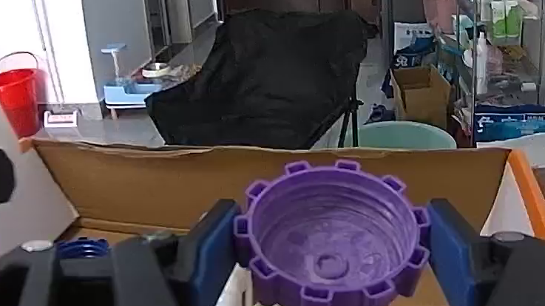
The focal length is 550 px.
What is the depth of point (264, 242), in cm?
12.8
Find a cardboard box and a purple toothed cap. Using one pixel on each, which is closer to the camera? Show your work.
Cardboard box: pixel (420, 90), depth ~ 210.8 cm
Purple toothed cap: pixel (330, 244), depth ~ 13.3 cm
Comparison: 13.3 < 210.8
Answer: purple toothed cap
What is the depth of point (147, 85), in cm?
267.9
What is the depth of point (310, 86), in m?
1.520
